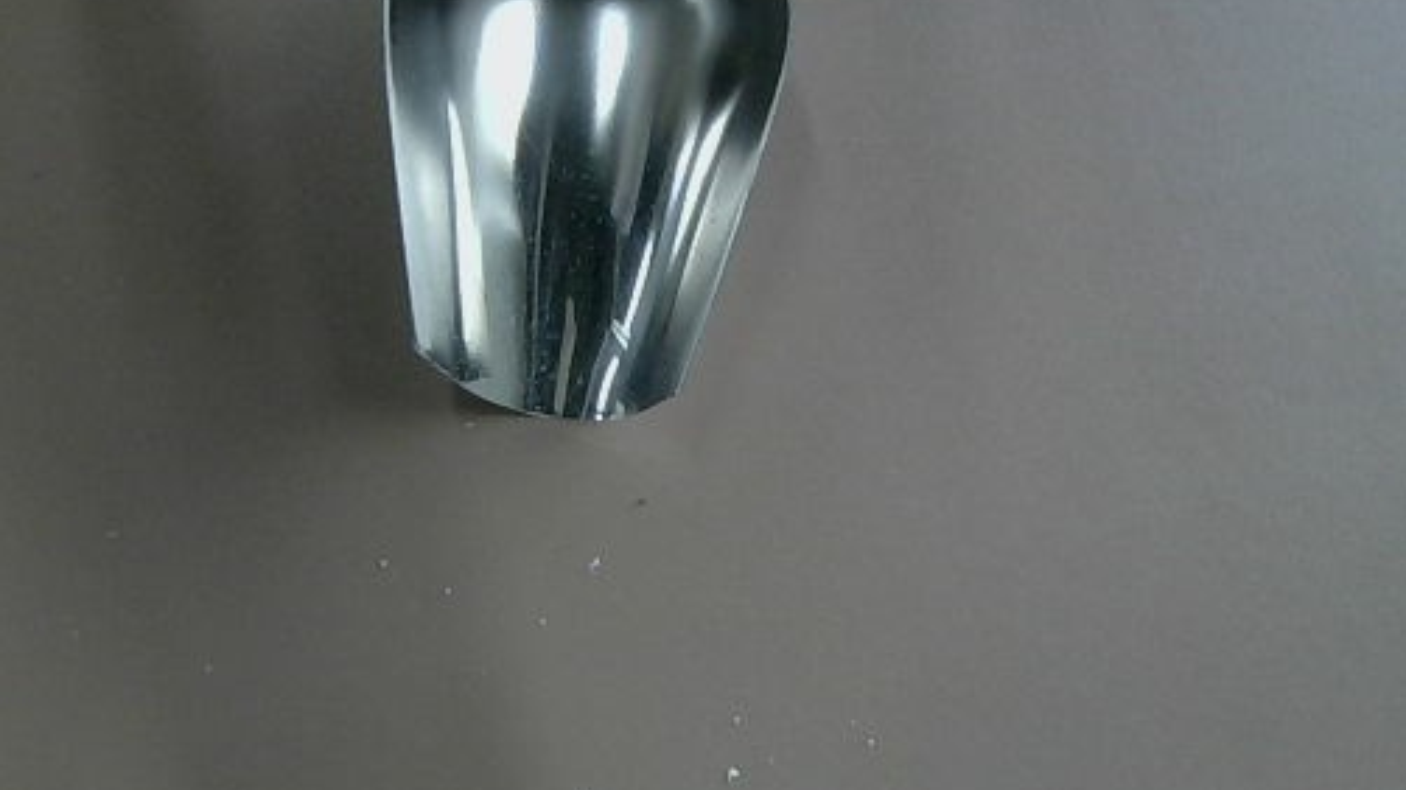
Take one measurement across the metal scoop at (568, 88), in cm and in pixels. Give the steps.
Real size ~ 9.4 cm
Edge pixels: (387, 88), (780, 88)
Apparent size = 780 - 387 = 393 px
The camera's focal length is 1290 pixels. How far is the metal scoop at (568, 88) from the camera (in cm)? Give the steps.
Depth = focal length * real size / apparent size = 1290 * 9.4 / 393 = 30.9 cm
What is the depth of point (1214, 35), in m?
0.35
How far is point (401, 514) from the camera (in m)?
0.35
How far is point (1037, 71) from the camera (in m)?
0.35
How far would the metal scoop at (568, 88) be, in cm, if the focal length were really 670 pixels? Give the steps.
Depth = focal length * real size / apparent size = 670 * 9.4 / 393 = 16.0 cm
